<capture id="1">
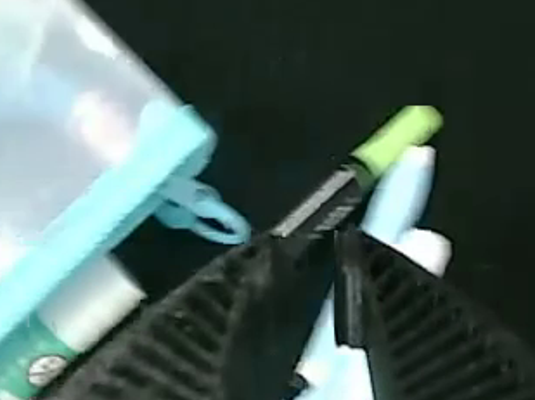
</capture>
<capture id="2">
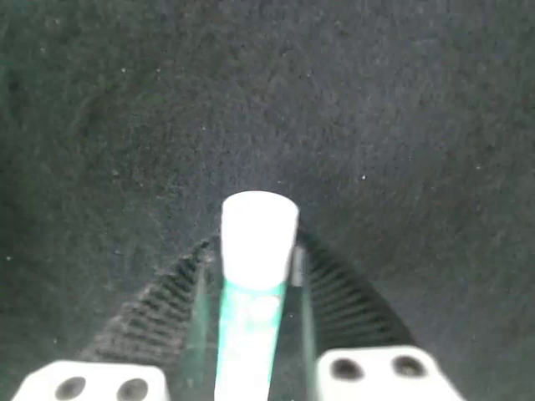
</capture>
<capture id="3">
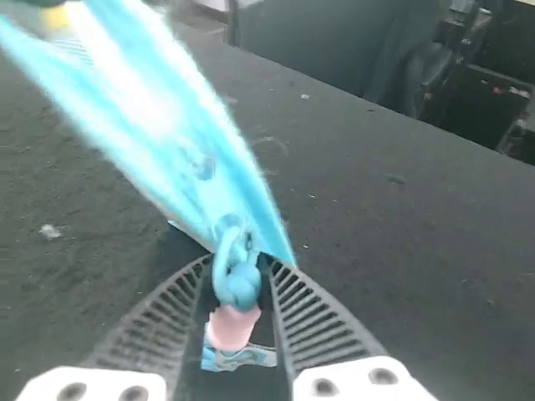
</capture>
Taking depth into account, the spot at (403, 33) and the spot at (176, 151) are 63.8cm apart.
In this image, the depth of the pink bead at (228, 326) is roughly 12.4cm.
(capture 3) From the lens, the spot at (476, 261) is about 28.8cm away.
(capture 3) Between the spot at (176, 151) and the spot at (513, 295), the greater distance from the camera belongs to the spot at (513, 295).
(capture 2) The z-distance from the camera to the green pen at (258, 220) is 12.0cm.
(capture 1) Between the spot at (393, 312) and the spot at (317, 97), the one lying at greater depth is the spot at (317, 97).
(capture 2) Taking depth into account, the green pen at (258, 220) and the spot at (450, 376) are 12.5cm apart.
